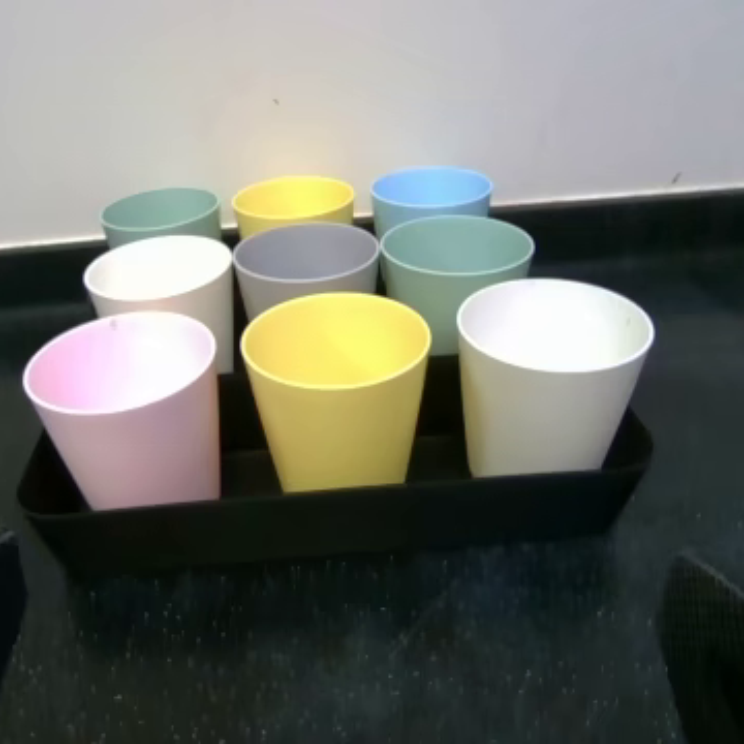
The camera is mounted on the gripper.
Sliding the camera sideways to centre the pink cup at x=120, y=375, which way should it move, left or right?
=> left
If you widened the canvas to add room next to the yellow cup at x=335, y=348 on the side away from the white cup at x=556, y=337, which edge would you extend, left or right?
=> left
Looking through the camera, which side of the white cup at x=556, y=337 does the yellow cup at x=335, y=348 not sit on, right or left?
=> right
